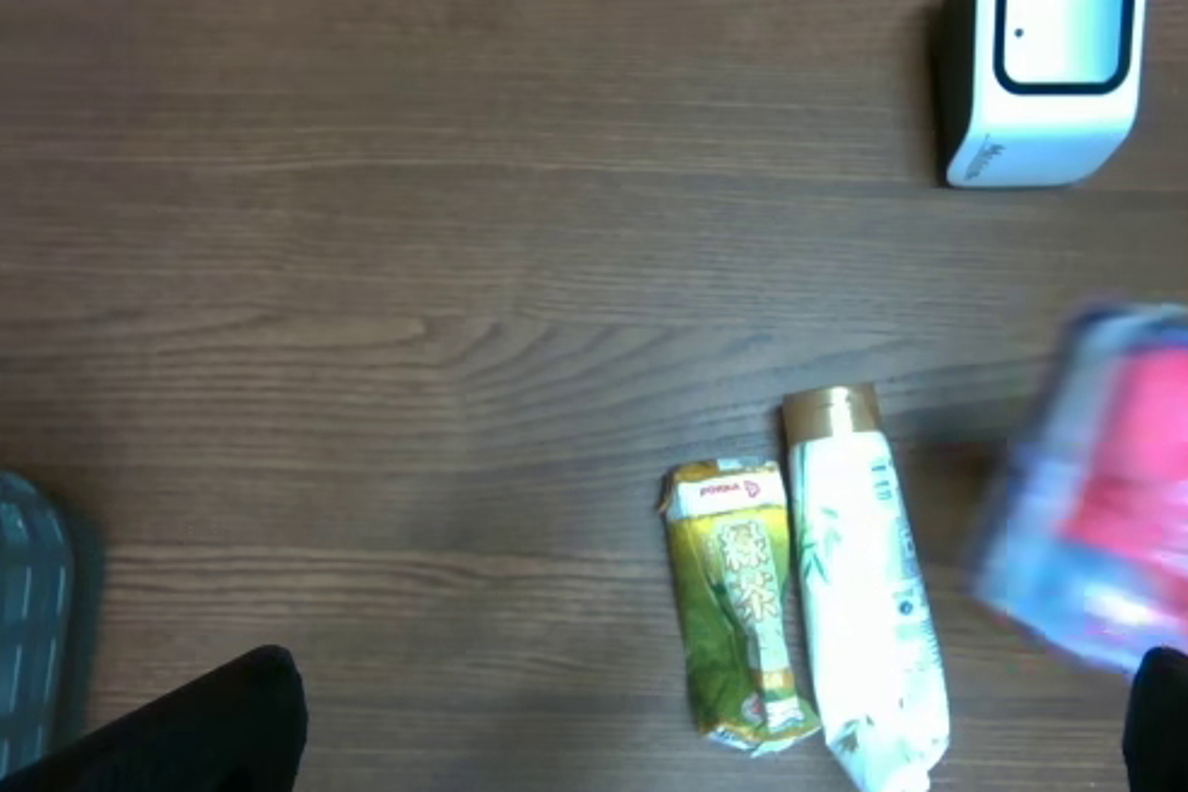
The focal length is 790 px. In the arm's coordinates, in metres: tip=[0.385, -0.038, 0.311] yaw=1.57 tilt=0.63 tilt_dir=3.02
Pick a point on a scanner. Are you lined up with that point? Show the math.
Scanner: pixel (1041, 76)
Spot straight below the gripper: (642, 583)
Error right in the image ≈ 0.195 m
Error up in the image ≈ 0.255 m
Image right, in the arm's axes = (cos(yaw), sin(yaw)) = (cos(1.57), sin(1.57)) = (0.001, 1.000)
Image up, in the arm's axes = (-sin(yaw), cos(yaw)) = (-1.000, 0.001)
Move = error right * image right + error up * image up = 0.195 * (0.001, 1.000) + 0.255 * (-1.000, 0.001) = (-0.255, 0.195) m
New position = tip + move = (0.385, -0.038) + (-0.255, 0.195) = (0.130, 0.157) m
Length of the move = sqrt((-0.255)^2 + 0.195^2) = 0.321 m
Lined up (within 0.02 m)? 0.321 >= 0.02, so no
